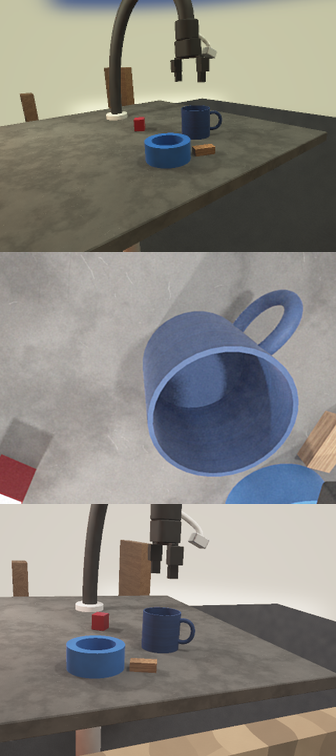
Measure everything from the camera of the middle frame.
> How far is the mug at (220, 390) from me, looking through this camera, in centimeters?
26.5 cm
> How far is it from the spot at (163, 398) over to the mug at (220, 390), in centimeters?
5.0 cm
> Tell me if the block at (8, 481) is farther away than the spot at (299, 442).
no
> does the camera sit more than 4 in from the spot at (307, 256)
yes
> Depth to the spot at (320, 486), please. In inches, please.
11.5 in
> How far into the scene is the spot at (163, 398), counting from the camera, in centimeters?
26.3 cm
